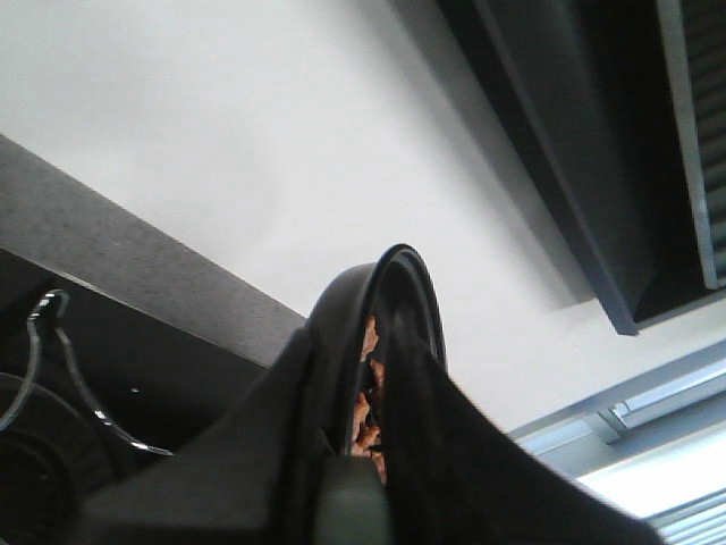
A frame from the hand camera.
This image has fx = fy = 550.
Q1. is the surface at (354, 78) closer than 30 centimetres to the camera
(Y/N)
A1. N

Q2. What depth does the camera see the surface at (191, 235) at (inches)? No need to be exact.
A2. It's roughly 21 inches from the lens.

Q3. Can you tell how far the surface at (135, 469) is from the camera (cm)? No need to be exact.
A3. About 32 centimetres.

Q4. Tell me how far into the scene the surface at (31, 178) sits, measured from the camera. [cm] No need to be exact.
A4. I'd estimate 42 centimetres.

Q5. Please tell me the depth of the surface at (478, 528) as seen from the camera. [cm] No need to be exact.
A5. Somewhere near 6 centimetres.

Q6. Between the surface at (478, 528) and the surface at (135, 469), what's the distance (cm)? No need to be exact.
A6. My estimate is 32 centimetres.

